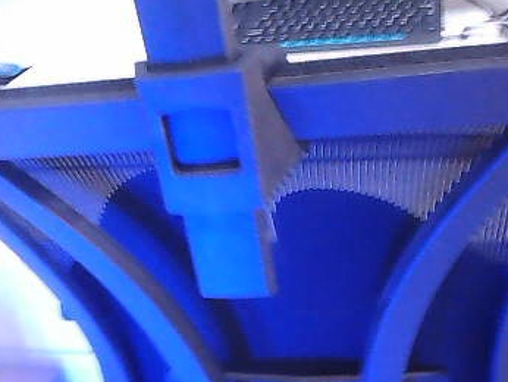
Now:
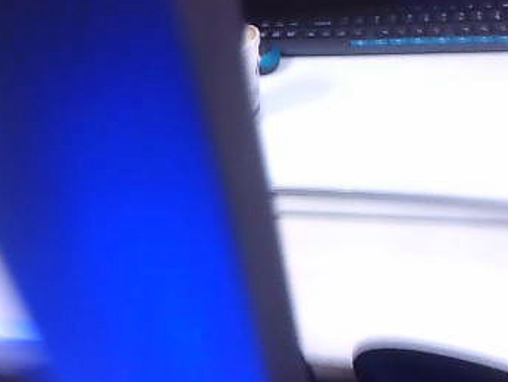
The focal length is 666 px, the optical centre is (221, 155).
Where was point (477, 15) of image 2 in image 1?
[376, 22]
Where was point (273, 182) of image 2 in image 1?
hidden
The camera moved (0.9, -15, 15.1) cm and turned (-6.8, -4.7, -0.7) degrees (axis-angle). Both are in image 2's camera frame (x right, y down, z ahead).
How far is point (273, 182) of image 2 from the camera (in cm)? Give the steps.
In image 1: hidden, so can't triangulate
Depth ≈ 65.6 cm
